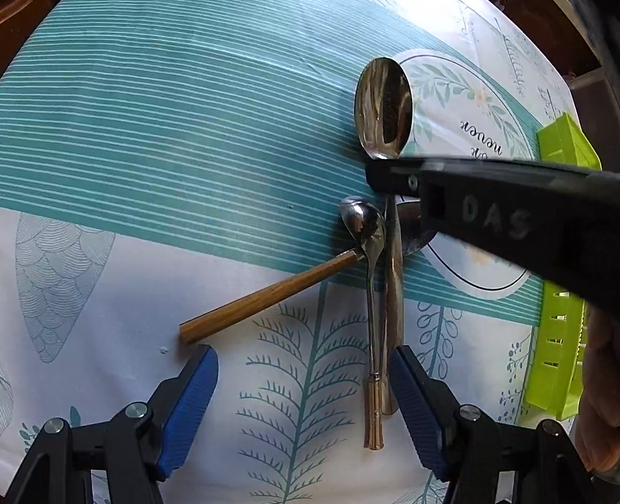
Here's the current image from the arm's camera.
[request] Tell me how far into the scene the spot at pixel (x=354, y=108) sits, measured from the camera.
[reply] around 14.9 cm
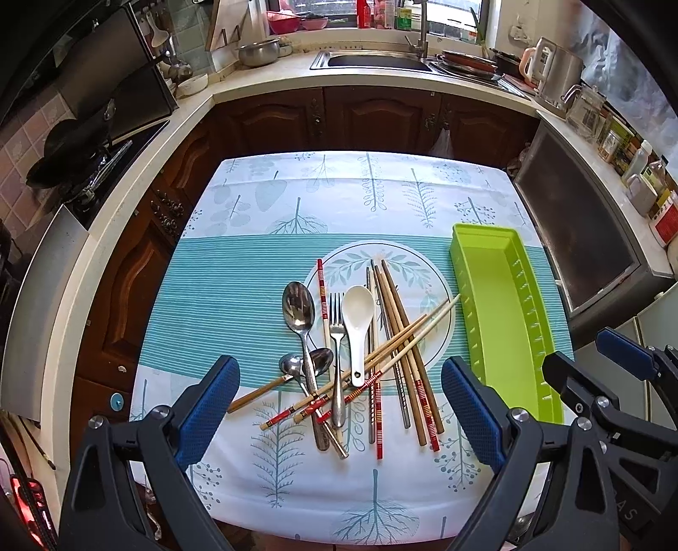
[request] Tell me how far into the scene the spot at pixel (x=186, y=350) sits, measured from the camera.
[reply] around 31.0 cm
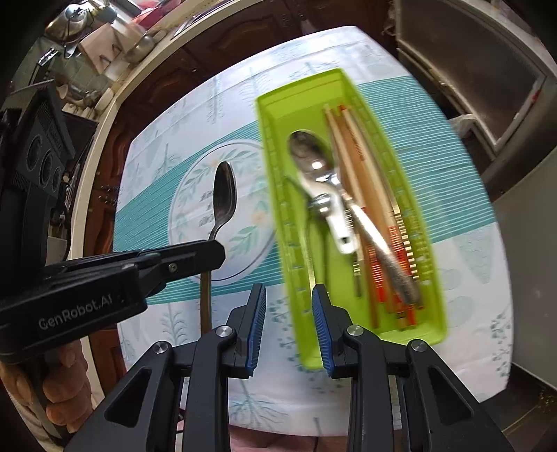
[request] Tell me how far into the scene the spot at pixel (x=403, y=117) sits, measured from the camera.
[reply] around 20.2 cm
